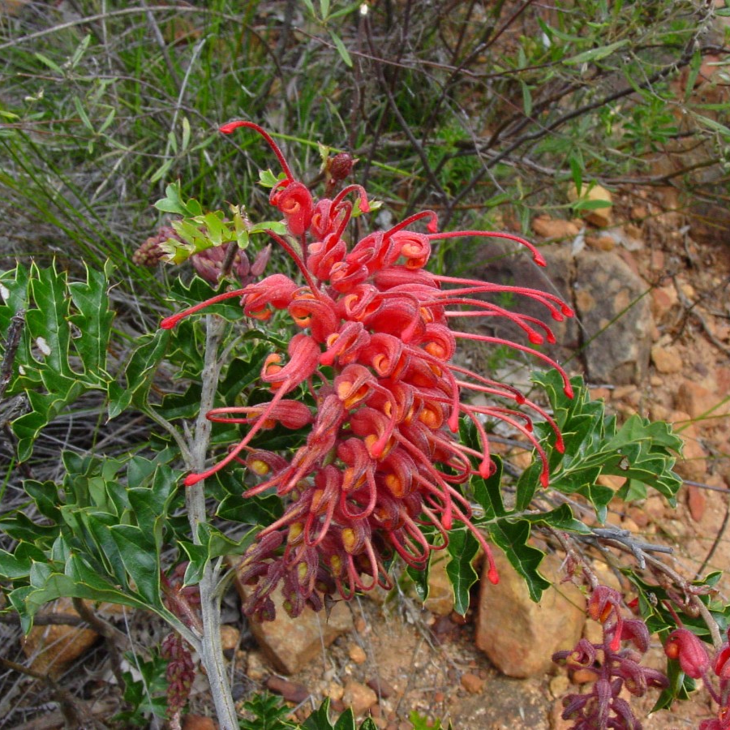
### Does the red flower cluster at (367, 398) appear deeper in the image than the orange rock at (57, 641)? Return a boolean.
false

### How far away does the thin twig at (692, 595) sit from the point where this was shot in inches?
12.4

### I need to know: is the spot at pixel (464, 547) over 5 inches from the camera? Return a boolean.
true

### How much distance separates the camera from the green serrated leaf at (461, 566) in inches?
12.7

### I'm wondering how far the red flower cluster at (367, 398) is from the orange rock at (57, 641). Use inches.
7.8

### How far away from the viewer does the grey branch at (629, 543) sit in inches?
12.7

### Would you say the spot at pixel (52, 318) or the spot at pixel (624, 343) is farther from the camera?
spot at pixel (624, 343)

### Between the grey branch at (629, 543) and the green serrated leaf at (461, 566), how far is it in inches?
2.1

